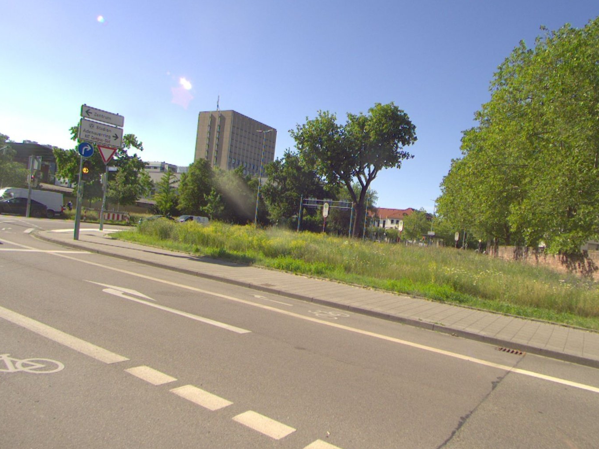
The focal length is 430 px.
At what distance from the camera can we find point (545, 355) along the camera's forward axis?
743 centimetres

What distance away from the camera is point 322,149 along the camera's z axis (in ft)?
99.0

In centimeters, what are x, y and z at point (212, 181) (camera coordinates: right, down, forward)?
(-1525, -721, 7837)

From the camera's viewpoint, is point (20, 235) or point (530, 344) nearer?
point (530, 344)

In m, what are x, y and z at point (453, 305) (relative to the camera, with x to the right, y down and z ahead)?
(4.11, 2.06, 11.22)

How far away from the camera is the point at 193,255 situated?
17.1m

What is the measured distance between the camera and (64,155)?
59.6 m

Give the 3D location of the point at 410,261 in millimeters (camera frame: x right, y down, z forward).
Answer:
(4671, 1488, 17931)

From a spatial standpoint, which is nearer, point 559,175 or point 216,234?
point 216,234

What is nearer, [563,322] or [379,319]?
[379,319]

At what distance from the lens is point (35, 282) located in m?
8.65

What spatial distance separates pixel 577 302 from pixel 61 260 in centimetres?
1446

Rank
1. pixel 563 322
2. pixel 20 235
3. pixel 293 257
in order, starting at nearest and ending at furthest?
pixel 563 322 → pixel 293 257 → pixel 20 235

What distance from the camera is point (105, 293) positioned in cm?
845

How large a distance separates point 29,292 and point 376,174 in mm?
27628

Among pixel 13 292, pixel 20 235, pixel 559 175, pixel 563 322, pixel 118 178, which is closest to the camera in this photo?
pixel 13 292

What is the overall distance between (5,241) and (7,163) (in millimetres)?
48704

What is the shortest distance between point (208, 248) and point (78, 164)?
4838cm

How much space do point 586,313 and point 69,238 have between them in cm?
1922

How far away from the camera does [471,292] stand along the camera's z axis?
12.7 meters

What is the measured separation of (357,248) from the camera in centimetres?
1935

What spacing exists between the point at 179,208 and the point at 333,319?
70.3 metres

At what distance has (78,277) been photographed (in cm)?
1008
